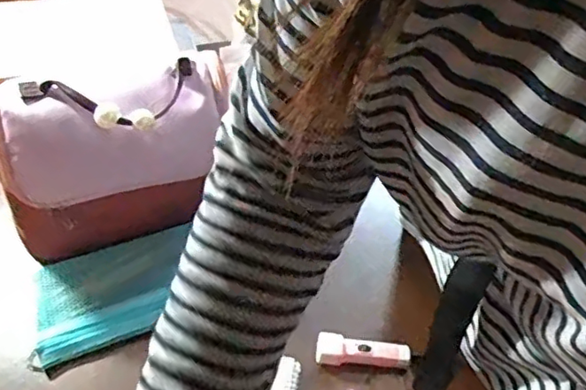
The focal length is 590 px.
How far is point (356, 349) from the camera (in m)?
0.568
